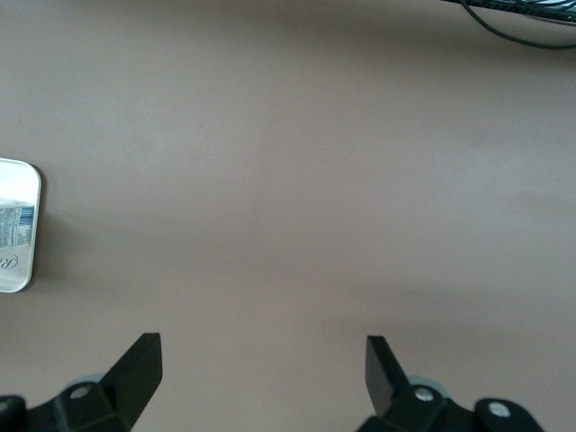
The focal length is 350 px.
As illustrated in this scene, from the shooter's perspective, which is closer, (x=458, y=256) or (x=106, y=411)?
(x=106, y=411)

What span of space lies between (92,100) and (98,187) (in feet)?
0.471

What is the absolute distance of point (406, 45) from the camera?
0.569m

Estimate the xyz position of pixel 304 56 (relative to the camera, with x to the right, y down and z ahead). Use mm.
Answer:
(23, -264, 568)

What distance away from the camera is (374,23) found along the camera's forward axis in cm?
56.5

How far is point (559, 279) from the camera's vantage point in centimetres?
60.2

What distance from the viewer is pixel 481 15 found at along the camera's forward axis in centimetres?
56.7

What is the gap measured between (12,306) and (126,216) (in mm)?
256

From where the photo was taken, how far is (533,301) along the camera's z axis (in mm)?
605

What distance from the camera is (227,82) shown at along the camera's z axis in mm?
570

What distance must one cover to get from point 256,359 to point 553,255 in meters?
0.547

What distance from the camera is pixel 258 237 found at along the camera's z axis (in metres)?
0.590

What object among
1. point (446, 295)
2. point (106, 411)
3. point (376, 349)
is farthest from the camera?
point (446, 295)

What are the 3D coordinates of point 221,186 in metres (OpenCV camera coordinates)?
(-0.114, -0.051, 0.583)

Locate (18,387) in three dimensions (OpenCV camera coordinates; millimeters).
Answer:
(-476, 298, 605)

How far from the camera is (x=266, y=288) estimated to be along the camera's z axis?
0.597 metres

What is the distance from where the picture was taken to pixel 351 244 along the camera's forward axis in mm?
593

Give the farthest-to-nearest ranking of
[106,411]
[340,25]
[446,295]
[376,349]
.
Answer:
1. [446,295]
2. [340,25]
3. [376,349]
4. [106,411]

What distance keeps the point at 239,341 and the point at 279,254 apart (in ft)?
0.553

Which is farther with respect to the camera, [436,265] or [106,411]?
[436,265]

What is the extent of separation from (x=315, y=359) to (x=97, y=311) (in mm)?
386

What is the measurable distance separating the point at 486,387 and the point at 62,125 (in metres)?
0.859
